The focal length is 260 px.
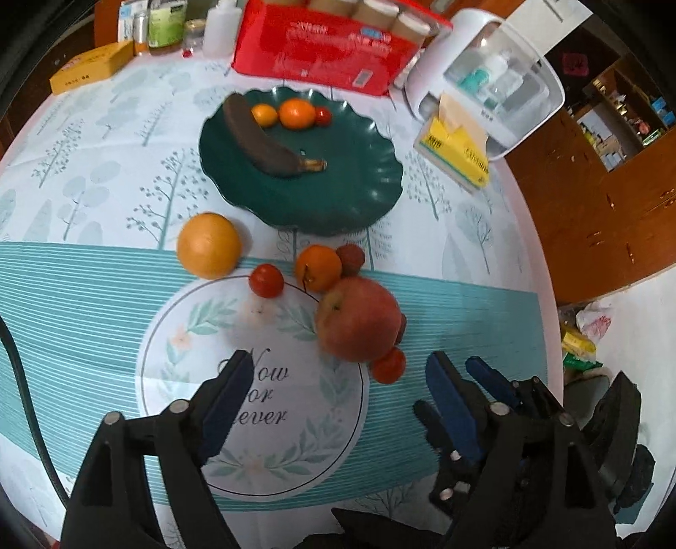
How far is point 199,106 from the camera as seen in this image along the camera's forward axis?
251mm

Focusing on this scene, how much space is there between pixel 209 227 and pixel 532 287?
52.5cm

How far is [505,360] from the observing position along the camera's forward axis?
1.021 feet

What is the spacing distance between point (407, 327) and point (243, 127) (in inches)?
10.77

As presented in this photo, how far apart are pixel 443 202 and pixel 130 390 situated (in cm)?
44.1

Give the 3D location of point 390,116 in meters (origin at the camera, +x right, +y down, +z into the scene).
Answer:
(0.096, -0.305, 0.386)

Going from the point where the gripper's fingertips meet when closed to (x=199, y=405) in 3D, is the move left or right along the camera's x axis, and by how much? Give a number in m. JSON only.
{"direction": "left", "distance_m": 0.045}

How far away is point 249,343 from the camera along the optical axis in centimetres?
20.2

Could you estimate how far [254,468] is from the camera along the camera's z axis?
0.169m

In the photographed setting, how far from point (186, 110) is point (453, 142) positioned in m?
0.398

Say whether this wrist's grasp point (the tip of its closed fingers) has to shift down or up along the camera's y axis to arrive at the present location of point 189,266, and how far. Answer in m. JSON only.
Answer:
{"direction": "up", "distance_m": 0.050}

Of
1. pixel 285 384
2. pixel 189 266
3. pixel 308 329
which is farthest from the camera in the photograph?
pixel 308 329

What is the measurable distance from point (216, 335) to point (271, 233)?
0.107 metres

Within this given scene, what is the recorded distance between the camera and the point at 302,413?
0.200 metres

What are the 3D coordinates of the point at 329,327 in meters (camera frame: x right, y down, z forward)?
(-0.005, 0.030, 0.188)

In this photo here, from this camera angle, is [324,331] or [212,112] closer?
[324,331]

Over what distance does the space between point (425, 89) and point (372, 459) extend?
0.553 meters

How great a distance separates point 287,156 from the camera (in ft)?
0.766

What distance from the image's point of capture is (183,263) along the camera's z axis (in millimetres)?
172

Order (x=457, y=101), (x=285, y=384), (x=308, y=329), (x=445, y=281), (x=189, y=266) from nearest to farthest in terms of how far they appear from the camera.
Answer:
(x=189, y=266), (x=285, y=384), (x=308, y=329), (x=445, y=281), (x=457, y=101)

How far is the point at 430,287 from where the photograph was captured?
292 millimetres

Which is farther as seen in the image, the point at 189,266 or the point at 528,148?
the point at 528,148

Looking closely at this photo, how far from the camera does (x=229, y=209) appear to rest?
229 millimetres

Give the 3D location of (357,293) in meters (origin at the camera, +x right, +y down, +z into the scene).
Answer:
(0.015, 0.005, 0.186)

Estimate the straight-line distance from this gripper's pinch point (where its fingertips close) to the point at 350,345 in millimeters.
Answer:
55

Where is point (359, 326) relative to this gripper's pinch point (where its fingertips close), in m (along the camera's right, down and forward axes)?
(0.017, -0.007, 0.049)
